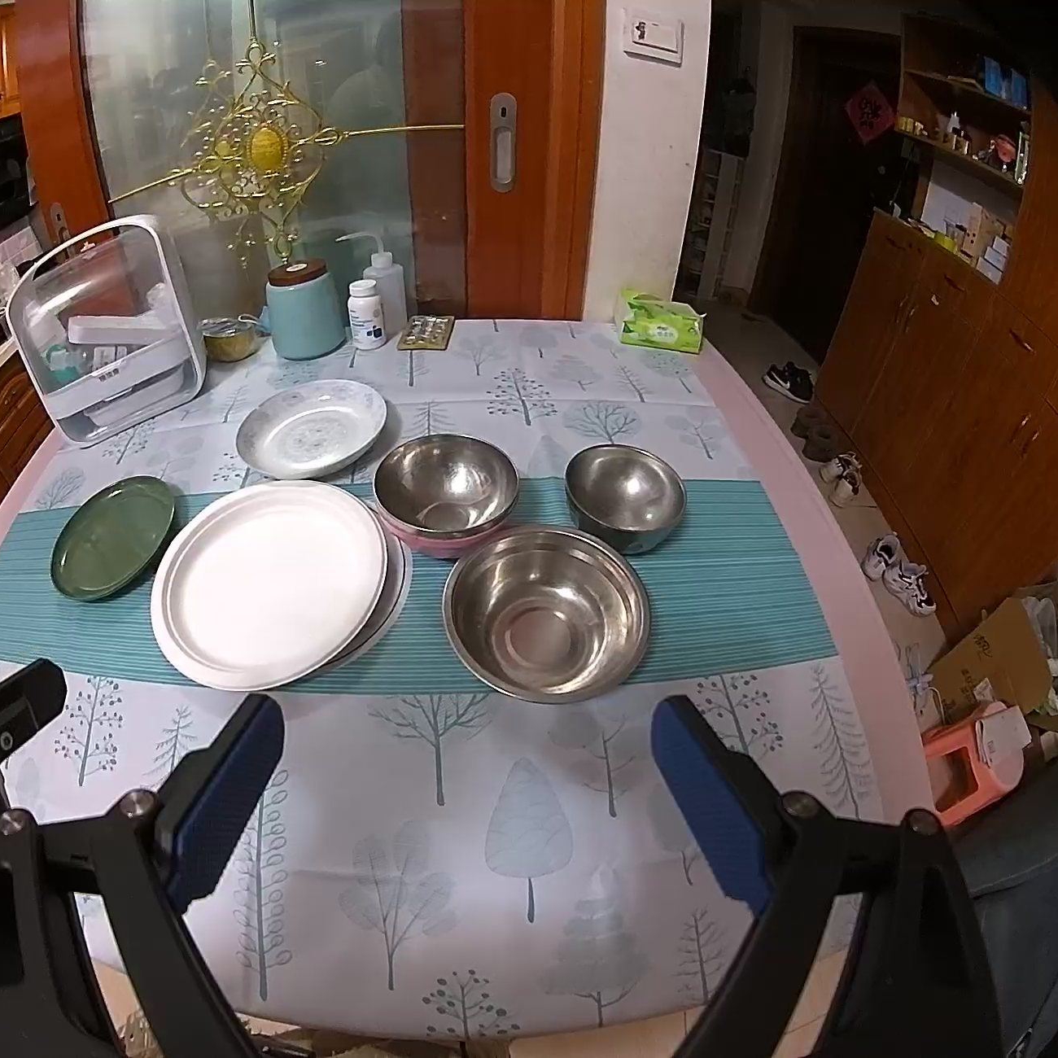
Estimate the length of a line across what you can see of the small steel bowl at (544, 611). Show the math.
Real size: about 15.1 cm
Edges: (443, 614), (649, 614)
Size in the image = 649 - 443 = 206 px
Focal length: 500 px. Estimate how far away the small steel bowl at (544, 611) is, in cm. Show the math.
Distance from the camera = focal length * real size / size in the image = 500 * 15.1 / 206 = 36.7 cm
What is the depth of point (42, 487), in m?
0.531
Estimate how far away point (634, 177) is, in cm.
55.0
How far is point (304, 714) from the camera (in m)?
0.353
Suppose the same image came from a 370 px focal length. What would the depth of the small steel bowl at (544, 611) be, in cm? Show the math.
Distance from the camera = focal length * real size / size in the image = 370 * 15.1 / 206 = 27.1 cm
